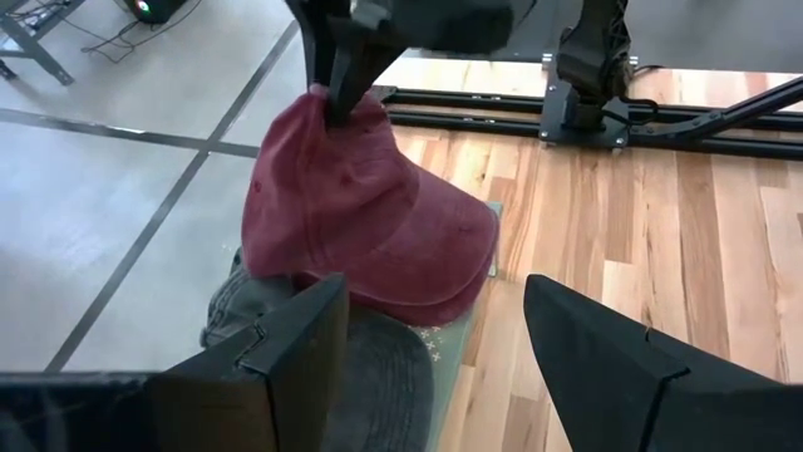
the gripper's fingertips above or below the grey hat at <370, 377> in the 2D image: Above.
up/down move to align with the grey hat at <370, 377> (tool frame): 15 cm down.
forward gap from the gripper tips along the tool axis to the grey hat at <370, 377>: 14 cm.
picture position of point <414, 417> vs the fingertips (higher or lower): Lower.
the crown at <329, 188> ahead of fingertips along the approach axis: 18 cm.
